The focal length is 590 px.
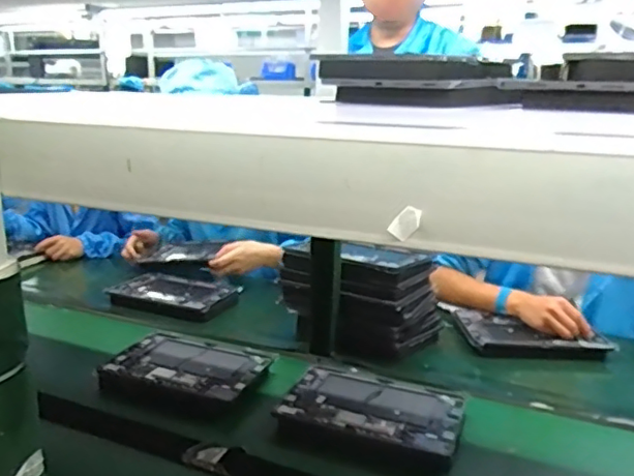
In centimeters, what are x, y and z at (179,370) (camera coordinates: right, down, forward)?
(-22.6, 21.8, 95.6)

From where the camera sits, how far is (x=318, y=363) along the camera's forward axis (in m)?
1.020

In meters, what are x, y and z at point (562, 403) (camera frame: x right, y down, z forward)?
(0.393, 0.265, 0.977)

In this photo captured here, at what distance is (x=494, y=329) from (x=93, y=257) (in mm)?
1066

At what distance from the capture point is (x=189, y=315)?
121.5 centimetres

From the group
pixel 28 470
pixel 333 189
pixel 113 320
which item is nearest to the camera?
pixel 333 189

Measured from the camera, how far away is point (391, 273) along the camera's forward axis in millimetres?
1050

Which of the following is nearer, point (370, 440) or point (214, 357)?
point (370, 440)

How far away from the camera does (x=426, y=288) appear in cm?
113.1

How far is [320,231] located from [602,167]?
0.403 ft

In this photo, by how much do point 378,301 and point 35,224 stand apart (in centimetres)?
118.2

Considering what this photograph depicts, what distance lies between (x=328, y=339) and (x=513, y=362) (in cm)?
35.1

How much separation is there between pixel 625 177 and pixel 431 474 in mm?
649

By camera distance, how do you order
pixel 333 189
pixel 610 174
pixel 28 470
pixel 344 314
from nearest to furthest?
1. pixel 610 174
2. pixel 333 189
3. pixel 28 470
4. pixel 344 314

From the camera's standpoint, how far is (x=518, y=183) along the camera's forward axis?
0.251m

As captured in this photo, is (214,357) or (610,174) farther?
(214,357)

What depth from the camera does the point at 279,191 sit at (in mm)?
293

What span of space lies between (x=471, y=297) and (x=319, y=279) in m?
0.484

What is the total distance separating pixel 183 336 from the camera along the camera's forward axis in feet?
3.621

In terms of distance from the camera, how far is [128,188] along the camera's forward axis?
12.77 inches

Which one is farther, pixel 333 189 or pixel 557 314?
pixel 557 314

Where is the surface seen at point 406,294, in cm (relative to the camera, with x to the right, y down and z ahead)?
(15.7, 9.9, 104.9)

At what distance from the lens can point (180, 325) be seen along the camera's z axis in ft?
3.873
